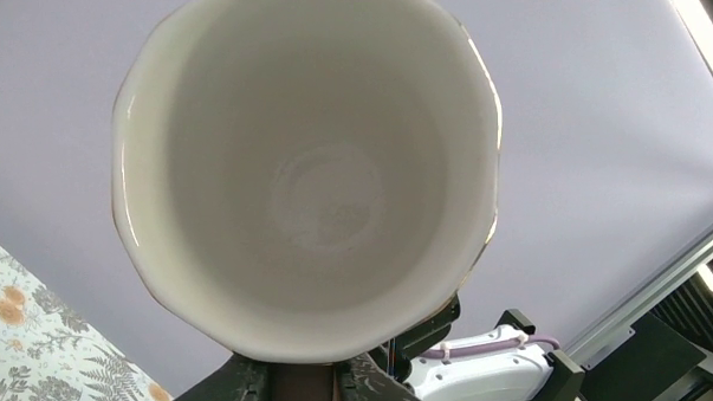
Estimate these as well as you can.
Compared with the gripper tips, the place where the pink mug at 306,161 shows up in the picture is higher.
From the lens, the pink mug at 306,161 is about 132 mm away.
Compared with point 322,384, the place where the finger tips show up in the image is higher.
